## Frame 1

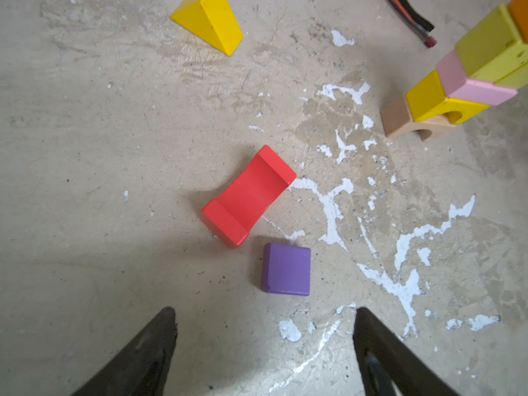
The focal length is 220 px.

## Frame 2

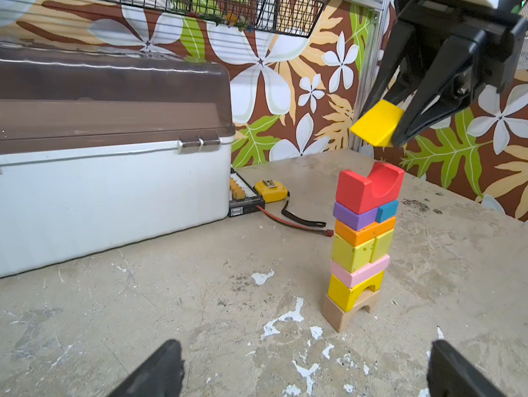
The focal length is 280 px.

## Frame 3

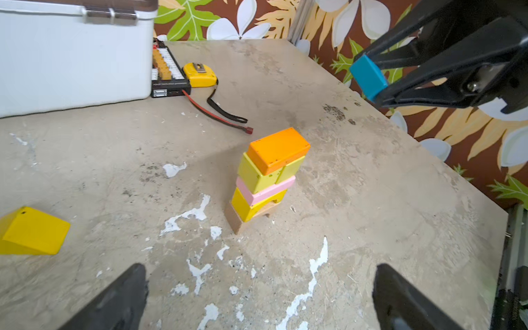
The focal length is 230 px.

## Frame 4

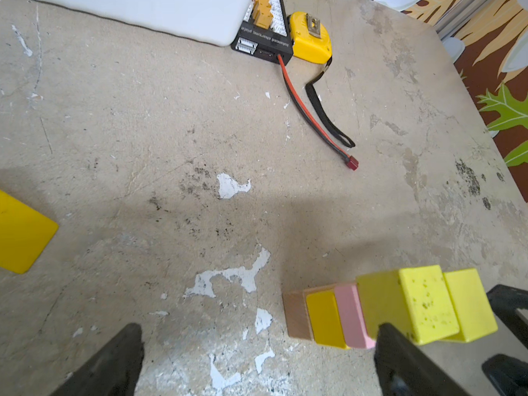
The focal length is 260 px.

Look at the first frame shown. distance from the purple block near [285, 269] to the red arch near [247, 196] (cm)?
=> About 5.2 cm, straight-line.
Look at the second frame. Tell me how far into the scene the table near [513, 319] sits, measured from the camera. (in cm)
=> 30.6 cm.
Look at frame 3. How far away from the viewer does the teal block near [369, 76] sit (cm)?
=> Estimated at 16.9 cm.
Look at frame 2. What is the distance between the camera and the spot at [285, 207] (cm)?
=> It's about 51.0 cm away.
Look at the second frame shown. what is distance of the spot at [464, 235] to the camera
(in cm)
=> Its depth is about 46.4 cm.
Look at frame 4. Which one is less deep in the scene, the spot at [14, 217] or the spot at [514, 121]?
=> The spot at [14, 217], I think.
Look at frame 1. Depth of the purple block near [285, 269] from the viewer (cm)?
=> It's about 14.6 cm away.
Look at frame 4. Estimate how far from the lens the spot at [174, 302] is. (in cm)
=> Roughly 16.7 cm.
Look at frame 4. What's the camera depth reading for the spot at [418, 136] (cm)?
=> 37.6 cm from the camera.
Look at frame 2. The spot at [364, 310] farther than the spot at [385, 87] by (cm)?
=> The gap is 9.5 cm.
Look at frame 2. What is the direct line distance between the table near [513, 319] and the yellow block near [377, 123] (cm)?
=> It comes to 31.0 cm.
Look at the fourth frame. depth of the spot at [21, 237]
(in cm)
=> Estimated at 13.5 cm.
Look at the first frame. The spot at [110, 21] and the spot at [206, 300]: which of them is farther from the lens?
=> The spot at [110, 21] is farther.
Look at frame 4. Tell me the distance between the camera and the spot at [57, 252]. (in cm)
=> Close to 14.9 cm.
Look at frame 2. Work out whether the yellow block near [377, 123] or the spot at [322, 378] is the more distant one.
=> The spot at [322, 378] is deeper.
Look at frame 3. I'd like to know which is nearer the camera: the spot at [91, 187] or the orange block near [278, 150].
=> The orange block near [278, 150] is closer.
